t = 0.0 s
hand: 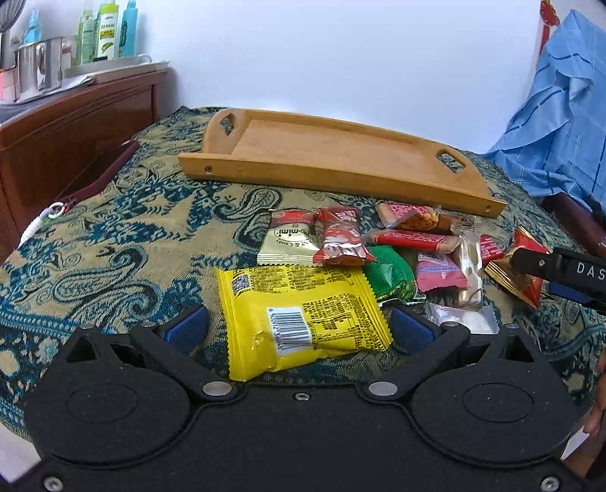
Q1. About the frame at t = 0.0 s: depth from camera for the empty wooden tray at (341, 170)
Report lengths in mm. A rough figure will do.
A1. 264

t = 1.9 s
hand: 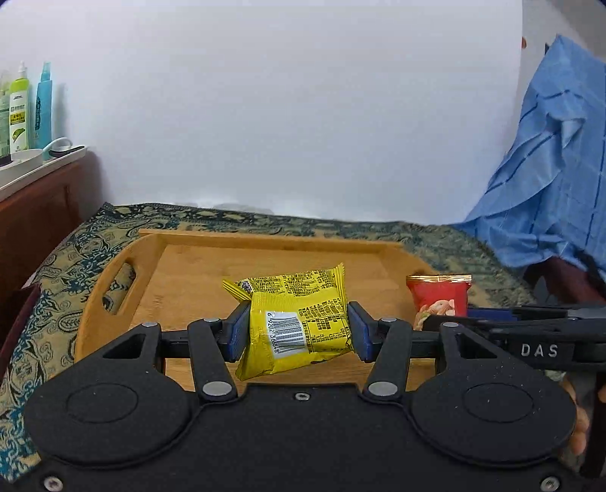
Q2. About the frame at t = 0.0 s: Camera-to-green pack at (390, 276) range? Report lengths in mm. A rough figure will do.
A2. 166

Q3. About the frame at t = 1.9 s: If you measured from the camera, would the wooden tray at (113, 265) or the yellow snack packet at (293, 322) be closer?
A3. yellow snack packet

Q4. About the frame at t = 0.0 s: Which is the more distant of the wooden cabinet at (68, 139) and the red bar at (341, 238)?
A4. wooden cabinet

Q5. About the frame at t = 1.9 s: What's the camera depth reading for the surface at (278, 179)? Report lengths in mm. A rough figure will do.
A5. 570

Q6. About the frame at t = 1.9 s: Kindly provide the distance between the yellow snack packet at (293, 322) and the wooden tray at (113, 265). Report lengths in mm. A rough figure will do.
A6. 213

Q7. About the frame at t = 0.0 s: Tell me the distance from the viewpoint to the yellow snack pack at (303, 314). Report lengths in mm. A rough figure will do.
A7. 146

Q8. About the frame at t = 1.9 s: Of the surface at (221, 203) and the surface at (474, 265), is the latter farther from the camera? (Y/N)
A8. N

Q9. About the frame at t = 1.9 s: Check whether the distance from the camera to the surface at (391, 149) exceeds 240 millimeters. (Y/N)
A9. Y

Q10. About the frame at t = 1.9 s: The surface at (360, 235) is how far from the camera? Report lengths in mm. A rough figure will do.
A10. 492

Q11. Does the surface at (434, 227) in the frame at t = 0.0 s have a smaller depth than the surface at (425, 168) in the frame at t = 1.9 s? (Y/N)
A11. Y

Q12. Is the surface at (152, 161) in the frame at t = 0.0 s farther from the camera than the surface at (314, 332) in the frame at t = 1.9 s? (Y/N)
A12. Y

